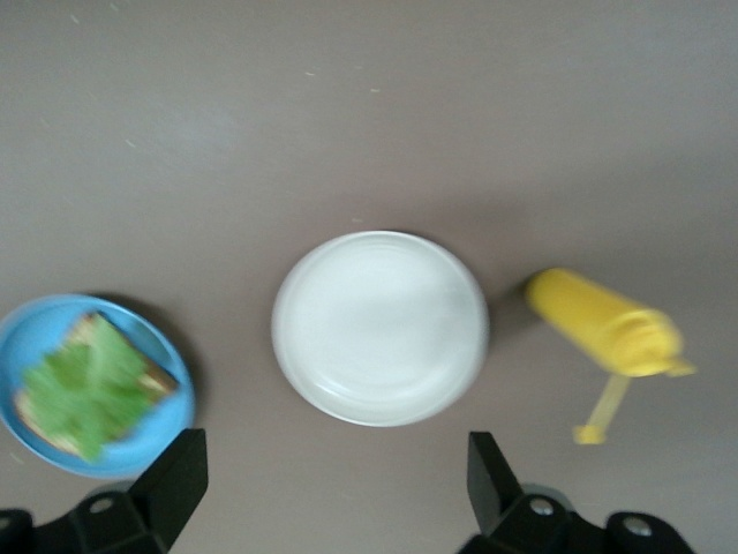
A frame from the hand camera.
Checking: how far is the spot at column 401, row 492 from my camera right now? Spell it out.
Four hundred ninety-five millimetres.

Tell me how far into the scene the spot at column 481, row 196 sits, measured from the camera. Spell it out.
Four hundred thirteen millimetres.

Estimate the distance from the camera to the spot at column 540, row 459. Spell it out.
Four hundred eighty-three millimetres.

